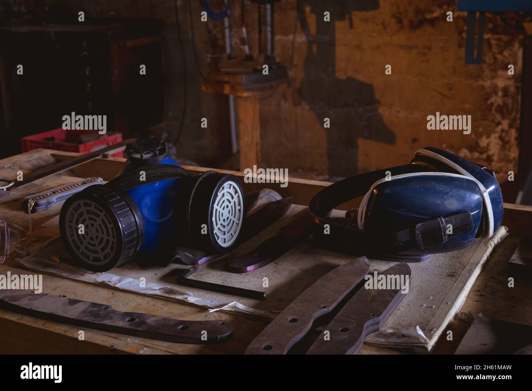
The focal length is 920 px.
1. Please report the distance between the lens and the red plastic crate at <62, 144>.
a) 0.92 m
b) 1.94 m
b
